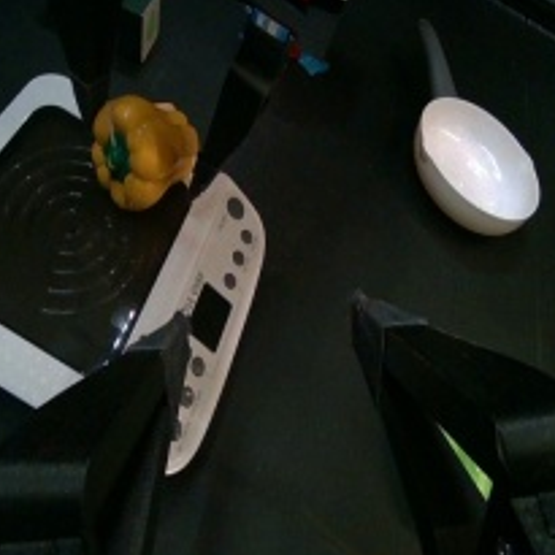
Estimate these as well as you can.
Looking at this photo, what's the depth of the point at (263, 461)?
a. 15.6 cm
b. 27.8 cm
b
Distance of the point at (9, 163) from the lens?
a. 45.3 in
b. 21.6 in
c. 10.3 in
c
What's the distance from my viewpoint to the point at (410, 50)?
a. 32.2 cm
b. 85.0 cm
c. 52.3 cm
c
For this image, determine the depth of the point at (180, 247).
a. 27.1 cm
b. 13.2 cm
a
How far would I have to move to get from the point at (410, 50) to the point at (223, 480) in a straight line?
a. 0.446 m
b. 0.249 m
a
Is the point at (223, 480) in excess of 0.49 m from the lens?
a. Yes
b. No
b
